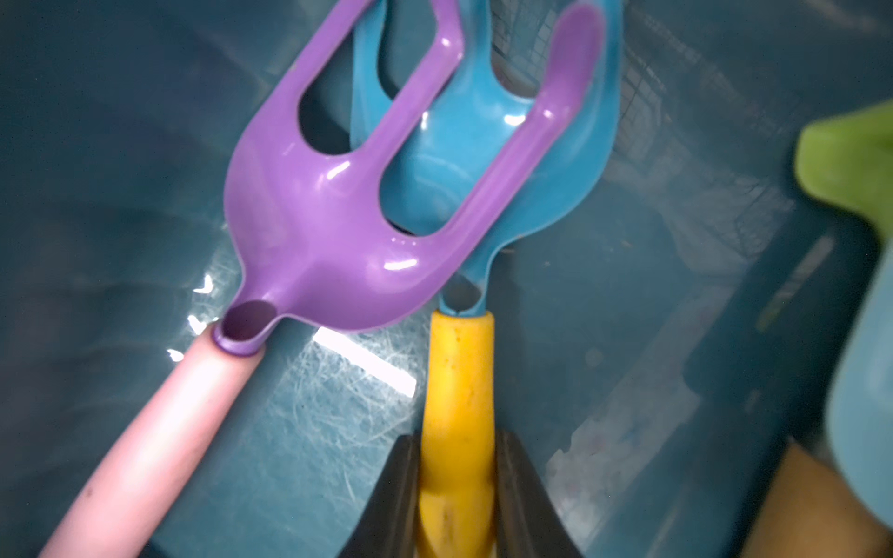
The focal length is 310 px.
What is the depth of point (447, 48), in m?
0.074
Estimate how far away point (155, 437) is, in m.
0.083
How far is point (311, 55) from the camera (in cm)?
7.8
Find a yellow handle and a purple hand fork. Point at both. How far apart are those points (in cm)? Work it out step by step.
Yellow handle: at (457, 477), depth ≈ 7.3 cm
Purple hand fork: at (333, 270), depth ≈ 8.3 cm
Gap in the image plane ≈ 5.6 cm
Depth gap = 8.3 − 7.3 = 1.0 cm
Distance = √(gap in the image plane² + depth gap²) = √(5.6² + 1.0²) = 5.7 cm
